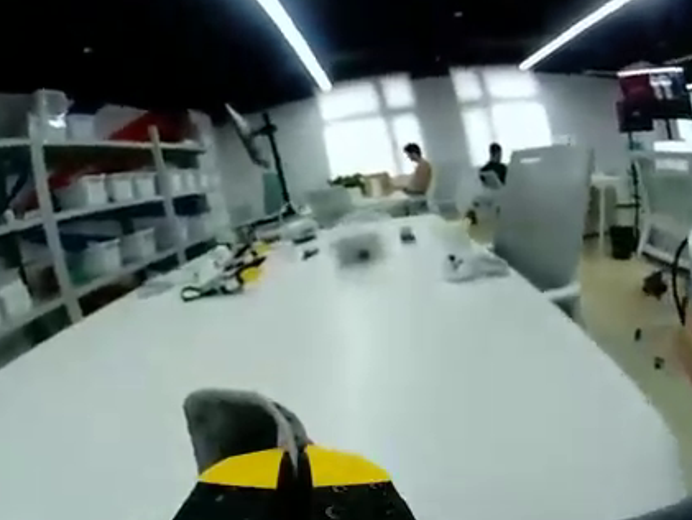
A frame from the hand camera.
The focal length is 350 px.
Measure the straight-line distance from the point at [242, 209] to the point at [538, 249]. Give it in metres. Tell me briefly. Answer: Roughly 4.87 m.
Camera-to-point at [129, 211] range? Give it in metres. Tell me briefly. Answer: 3.13 m.
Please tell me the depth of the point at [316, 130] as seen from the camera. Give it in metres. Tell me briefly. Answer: 5.35 m, roughly.
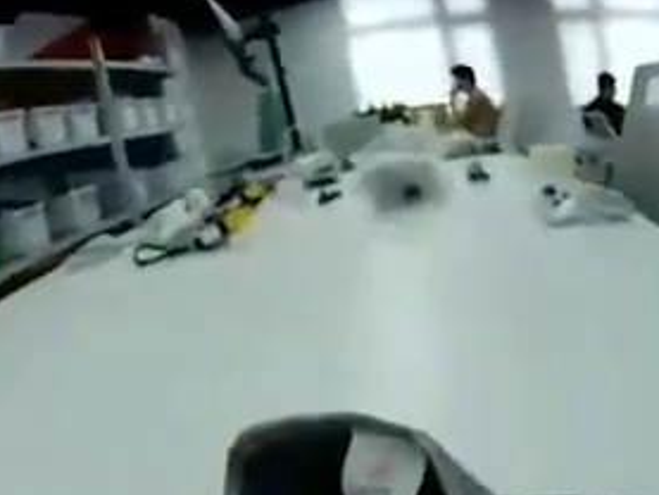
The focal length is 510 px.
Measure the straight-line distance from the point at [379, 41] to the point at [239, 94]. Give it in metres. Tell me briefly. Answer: Roughly 1.58 m.
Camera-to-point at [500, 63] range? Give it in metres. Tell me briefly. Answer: 4.97 m.
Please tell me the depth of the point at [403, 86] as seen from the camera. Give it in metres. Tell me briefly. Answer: 5.21 m, roughly.
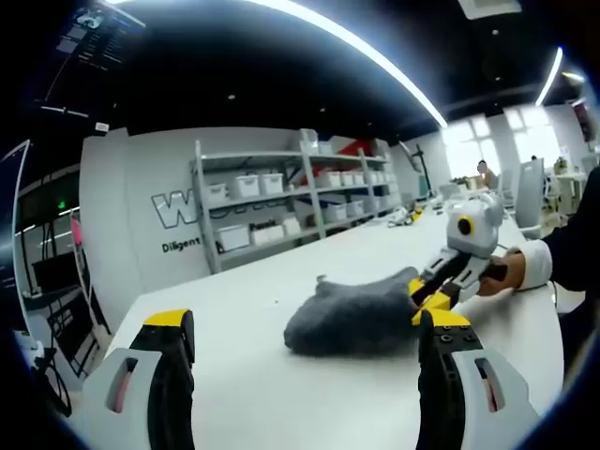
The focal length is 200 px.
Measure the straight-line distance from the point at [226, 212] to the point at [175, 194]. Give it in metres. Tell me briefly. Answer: Roughly 0.77 m.
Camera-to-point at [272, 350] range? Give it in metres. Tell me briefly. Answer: 0.27 m.
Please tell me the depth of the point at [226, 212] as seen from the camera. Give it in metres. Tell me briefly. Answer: 2.62 m, roughly.
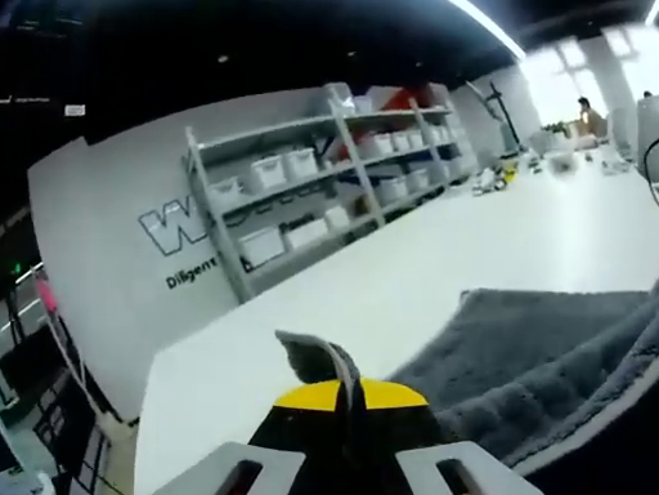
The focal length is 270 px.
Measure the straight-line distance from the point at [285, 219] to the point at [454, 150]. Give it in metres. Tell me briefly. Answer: Roughly 3.46 m.
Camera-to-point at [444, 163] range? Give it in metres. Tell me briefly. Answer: 3.87 m.
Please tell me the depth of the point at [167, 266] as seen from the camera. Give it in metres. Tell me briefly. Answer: 2.19 m, roughly.
